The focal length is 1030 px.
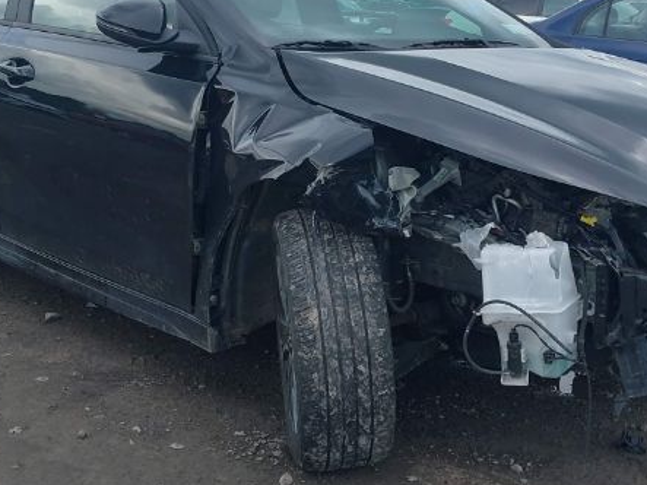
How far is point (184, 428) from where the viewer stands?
3.49m

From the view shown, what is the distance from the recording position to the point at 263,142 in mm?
3100

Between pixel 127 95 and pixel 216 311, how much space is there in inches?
31.7

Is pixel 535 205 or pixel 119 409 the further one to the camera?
pixel 119 409

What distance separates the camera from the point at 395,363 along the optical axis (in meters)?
3.16

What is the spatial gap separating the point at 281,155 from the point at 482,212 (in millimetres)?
613

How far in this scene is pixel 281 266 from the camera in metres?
3.09

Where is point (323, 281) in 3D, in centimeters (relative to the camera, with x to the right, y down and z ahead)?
(0, 11, 297)

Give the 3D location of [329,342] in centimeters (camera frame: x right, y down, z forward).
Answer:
(2, 28, 295)

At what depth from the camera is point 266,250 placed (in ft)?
10.9

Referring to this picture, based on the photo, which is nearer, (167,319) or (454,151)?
(454,151)

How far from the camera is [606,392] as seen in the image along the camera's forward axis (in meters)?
3.80

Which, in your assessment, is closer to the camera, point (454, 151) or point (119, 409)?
point (454, 151)

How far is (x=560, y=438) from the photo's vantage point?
343 centimetres

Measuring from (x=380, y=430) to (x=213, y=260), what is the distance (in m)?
0.76

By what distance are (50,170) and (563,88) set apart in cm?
190

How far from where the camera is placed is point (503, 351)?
9.48 feet

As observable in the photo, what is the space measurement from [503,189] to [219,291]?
38.8 inches

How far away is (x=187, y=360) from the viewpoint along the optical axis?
4.04 m

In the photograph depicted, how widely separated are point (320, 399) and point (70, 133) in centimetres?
146

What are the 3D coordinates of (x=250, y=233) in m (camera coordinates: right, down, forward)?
(-0.23, -0.03, 3.27)
